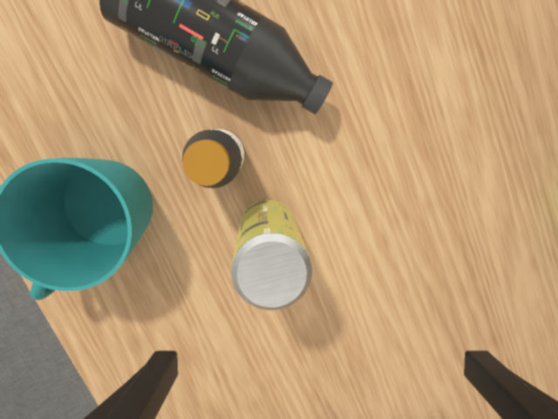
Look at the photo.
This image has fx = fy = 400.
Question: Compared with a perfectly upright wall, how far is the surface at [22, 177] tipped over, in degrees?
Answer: 3°

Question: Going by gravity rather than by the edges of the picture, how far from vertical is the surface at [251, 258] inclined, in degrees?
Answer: 90°

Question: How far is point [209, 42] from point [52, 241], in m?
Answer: 0.214 m

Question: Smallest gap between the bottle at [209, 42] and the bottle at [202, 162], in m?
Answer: 0.031 m

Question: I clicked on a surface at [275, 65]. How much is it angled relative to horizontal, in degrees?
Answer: 28°

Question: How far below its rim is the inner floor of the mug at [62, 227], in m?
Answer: 0.086 m

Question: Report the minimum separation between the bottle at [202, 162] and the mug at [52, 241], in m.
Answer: 0.047 m

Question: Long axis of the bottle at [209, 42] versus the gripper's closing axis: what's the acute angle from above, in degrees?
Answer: 29°

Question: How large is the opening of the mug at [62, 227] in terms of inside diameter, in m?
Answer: 0.093 m

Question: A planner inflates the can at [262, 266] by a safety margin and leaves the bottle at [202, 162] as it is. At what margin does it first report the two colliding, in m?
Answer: 0.033 m

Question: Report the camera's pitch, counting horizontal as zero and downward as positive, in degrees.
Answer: 78°

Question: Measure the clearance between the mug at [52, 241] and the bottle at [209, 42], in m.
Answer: 0.100 m

